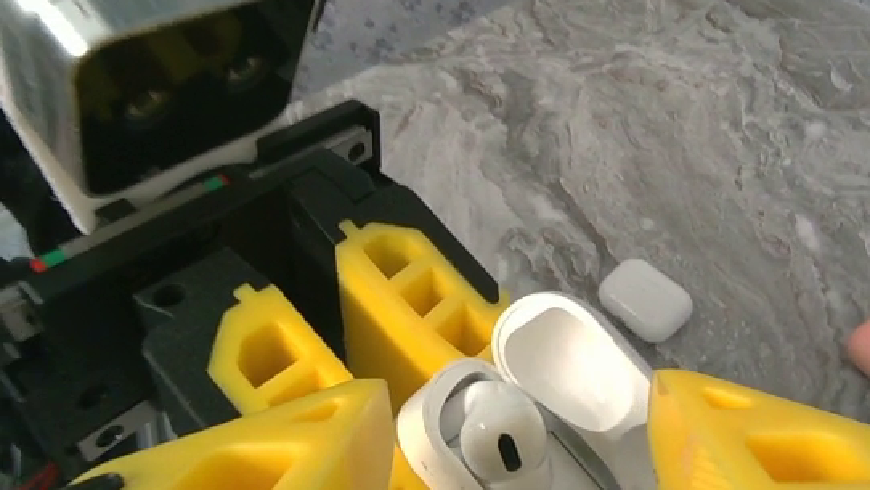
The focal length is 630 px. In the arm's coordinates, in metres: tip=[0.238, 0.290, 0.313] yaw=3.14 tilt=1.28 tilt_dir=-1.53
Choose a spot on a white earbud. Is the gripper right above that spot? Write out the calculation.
White earbud: at (504, 431)
Going straight down, the gripper lands at: (535, 456)
Offset right in the image ≈ -0.005 m
Offset up in the image ≈ 0.003 m
Image right, in the arm's axes = (cos(yaw), sin(yaw)) = (cos(3.14), sin(3.14)) = (-1.000, 0.002)
Image up, in the arm's axes = (-sin(yaw), cos(yaw)) = (-0.002, -1.000)
Move = offset right · image right + offset up · image up = -0.005 · (-1.000, 0.002) + 0.003 · (-0.002, -1.000) = (0.005, -0.003) m
Target = tip + move = (0.238, 0.290) + (0.005, -0.003) = (0.243, 0.287) m
Distance to move = √(0.005² + (-0.003)²) = 0.006 m
Lined up (within 0.02 m)? 0.006 < 0.02, so yes
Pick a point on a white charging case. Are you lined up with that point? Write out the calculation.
White charging case: at (559, 349)
Going straight down, the gripper lands at: (535, 456)
Offset right in the image ≈ 0.005 m
Offset up in the image ≈ 0.023 m
Image right, in the arm's axes = (cos(yaw), sin(yaw)) = (cos(3.14), sin(3.14)) = (-1.000, 0.002)
Image up, in the arm's axes = (-sin(yaw), cos(yaw)) = (-0.002, -1.000)
Move = offset right · image right + offset up · image up = 0.005 · (-1.000, 0.002) + 0.023 · (-0.002, -1.000) = (-0.005, -0.023) m
Target = tip + move = (0.238, 0.290) + (-0.005, -0.023) = (0.233, 0.267) m
Distance to move = √((-0.005)² + (-0.023)²) = 0.024 m
Lined up (within 0.02 m)? 0.024 ≥ 0.02, so no
